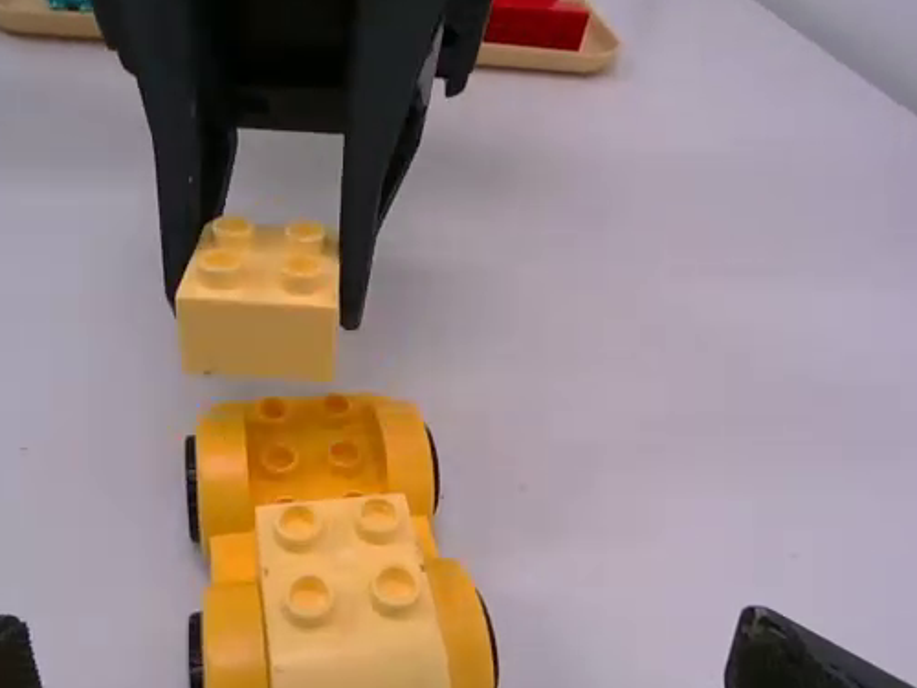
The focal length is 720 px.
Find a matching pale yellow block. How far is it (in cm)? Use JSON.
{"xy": [257, 323], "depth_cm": 14.3}
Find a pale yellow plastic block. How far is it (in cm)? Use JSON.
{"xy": [356, 674], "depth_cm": 12.5}
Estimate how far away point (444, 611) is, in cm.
13.9
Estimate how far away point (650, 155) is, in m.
0.37
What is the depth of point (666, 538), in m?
0.20
